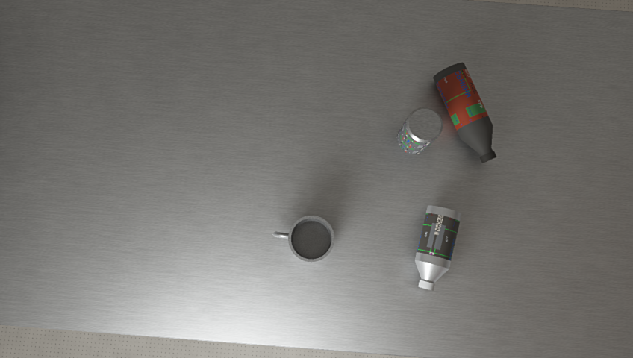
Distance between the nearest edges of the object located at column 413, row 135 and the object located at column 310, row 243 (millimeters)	213
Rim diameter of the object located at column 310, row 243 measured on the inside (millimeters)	75
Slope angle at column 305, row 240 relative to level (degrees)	0
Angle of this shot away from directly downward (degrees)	8
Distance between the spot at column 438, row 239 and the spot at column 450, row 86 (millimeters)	295
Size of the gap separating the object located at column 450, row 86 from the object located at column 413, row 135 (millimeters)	47
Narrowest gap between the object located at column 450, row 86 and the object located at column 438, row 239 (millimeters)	110
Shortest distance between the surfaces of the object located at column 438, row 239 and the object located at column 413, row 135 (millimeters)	107
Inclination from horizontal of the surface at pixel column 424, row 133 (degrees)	0
